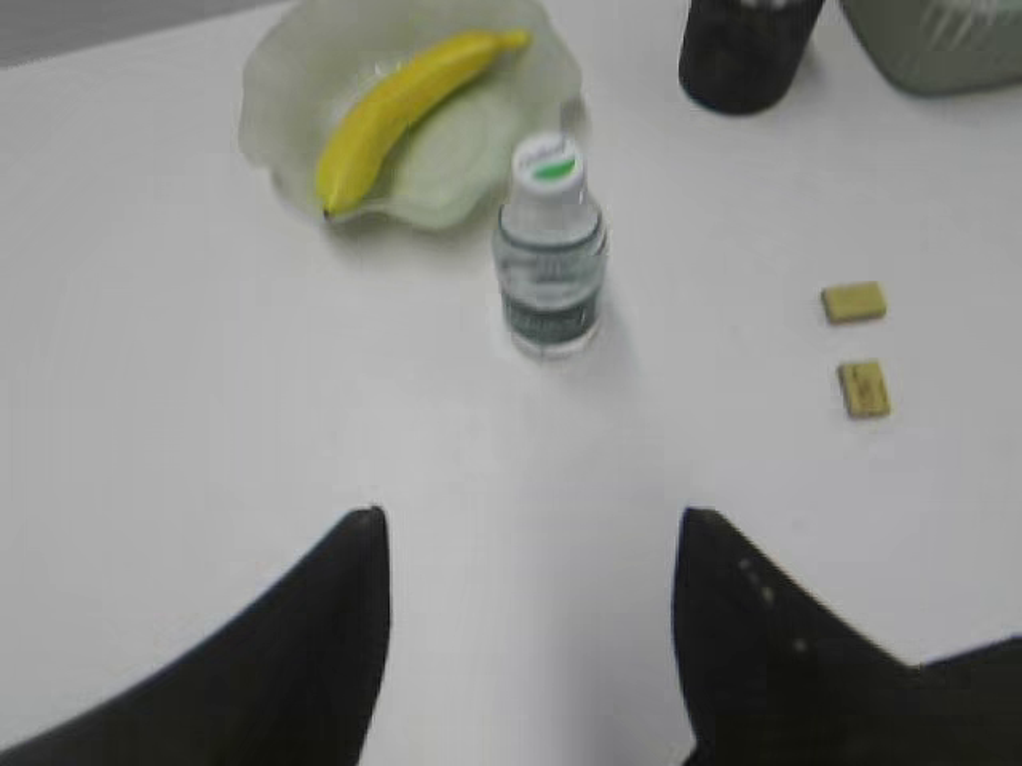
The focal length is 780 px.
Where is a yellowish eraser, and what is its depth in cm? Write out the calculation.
Pixel: (864, 386)
Endpoints: (857, 362), (871, 416)
Apparent size = sqrt((871 - 857)^2 + (416 - 362)^2) = 56 px
Actual size: about 3.2 cm
Depth = focal length * actual size / apparent size = 780 * 3.2 / 56 = 44.6 cm
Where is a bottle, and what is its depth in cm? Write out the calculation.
Pixel: (551, 232)
Endpoints: (492, 244), (606, 244)
Apparent size = 606 - 492 = 114 px
Actual size: about 5.5 cm
Depth = focal length * actual size / apparent size = 780 * 5.5 / 114 = 37.6 cm
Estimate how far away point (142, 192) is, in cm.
53.9
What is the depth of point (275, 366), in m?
0.48
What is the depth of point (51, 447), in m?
0.47
